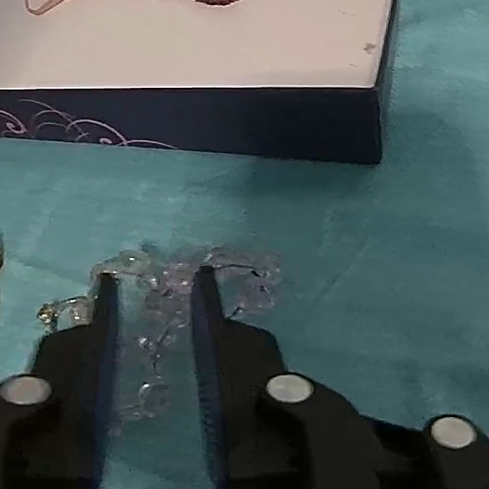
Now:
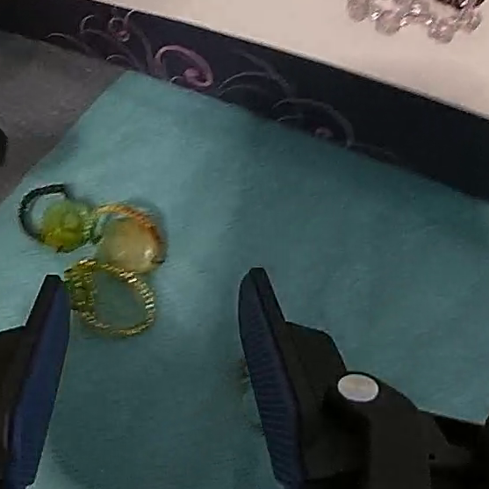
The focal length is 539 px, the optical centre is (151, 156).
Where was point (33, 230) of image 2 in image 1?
out of view
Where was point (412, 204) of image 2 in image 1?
[178, 174]
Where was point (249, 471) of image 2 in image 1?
hidden
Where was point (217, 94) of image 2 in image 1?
[33, 136]
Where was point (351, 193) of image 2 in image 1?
[131, 180]
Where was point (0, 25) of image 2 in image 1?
out of view
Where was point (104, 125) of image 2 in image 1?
out of view
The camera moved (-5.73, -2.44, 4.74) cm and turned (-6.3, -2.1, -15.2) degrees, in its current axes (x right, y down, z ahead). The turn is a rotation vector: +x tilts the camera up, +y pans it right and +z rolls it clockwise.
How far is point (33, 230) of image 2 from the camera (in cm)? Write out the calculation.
Same point in image 1: out of view, so can't triangulate
Estimated depth ≈ 16.2 cm
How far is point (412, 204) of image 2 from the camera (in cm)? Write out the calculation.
Same point in image 1: (178, 174)
Lens distortion: too large to triangulate
Estimated depth ≈ 14.0 cm
